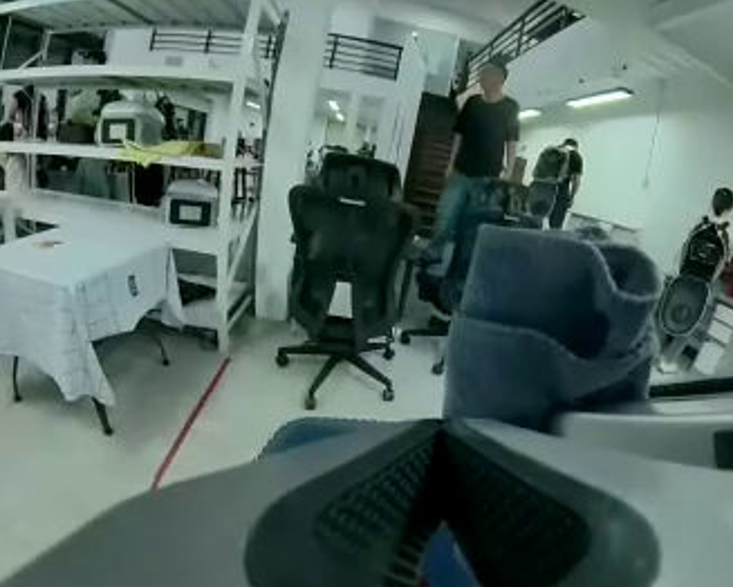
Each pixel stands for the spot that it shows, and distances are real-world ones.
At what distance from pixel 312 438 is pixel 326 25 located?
7.083 feet

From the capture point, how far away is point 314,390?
62.55 inches

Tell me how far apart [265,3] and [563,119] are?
185.14 inches

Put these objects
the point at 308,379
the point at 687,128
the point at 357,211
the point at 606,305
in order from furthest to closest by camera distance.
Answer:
1. the point at 687,128
2. the point at 308,379
3. the point at 357,211
4. the point at 606,305

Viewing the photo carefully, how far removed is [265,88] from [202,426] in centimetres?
175.7

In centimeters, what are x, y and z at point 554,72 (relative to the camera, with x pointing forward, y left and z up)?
(319.6, -223.3, 271.5)

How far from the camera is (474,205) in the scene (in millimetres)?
1586

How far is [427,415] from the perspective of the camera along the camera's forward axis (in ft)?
5.265

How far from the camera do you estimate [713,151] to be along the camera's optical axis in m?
1.918

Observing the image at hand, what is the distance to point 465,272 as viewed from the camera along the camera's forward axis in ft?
5.827

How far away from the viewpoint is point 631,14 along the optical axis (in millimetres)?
1463

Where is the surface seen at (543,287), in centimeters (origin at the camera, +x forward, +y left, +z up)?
(10.6, -6.0, 0.1)

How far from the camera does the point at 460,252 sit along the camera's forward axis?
170.8 centimetres

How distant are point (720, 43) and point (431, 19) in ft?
18.242

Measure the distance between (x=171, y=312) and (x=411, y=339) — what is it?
4.641 ft

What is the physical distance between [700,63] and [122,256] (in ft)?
13.053

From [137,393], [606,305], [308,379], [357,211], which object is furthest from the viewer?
[308,379]

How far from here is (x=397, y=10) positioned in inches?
217.69

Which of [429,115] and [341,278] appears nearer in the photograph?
[341,278]

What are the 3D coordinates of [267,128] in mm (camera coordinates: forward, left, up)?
(1847, 604, 942)

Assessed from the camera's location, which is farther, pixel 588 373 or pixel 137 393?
pixel 137 393

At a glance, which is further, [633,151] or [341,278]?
[633,151]

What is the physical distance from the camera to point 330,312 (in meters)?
1.446
